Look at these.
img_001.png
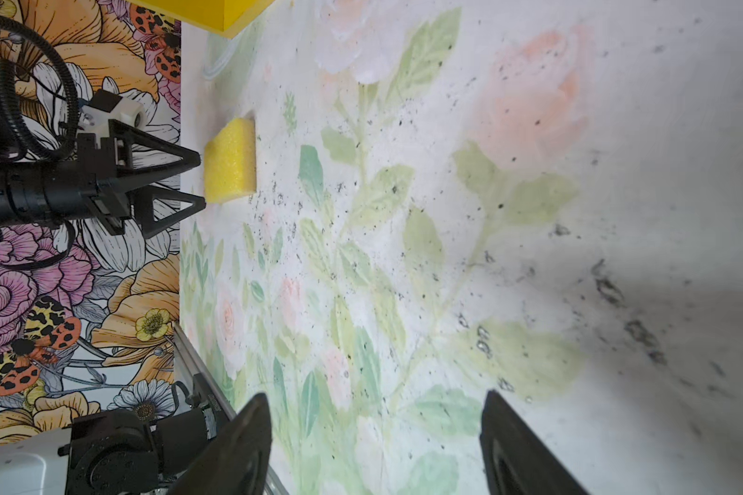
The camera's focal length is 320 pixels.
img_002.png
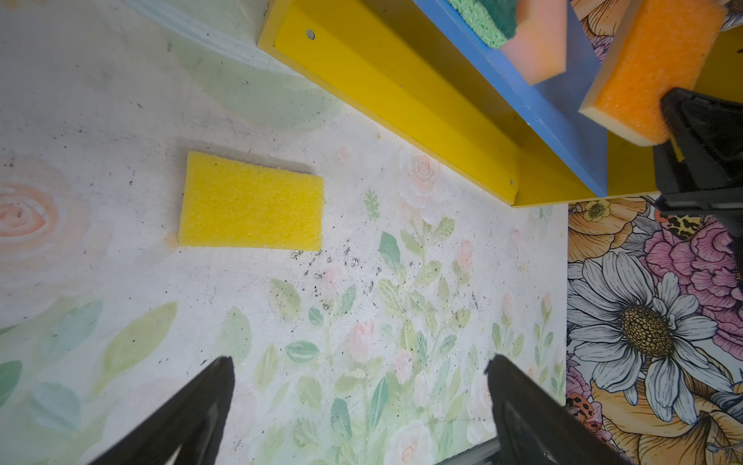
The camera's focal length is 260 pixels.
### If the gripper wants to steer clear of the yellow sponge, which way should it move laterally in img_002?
right

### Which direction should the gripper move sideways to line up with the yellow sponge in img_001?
left

